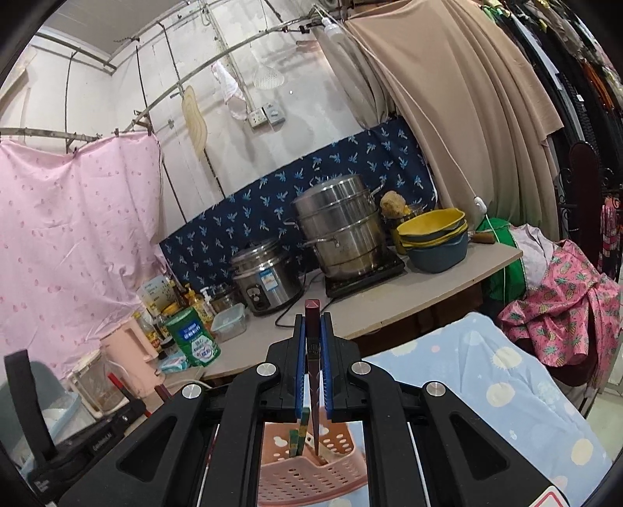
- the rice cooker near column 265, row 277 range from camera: 892 millimeters
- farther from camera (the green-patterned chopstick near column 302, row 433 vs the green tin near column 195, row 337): The green tin
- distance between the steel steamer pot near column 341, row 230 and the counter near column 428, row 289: 319 millimeters
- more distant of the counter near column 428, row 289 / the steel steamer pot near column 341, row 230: The steel steamer pot
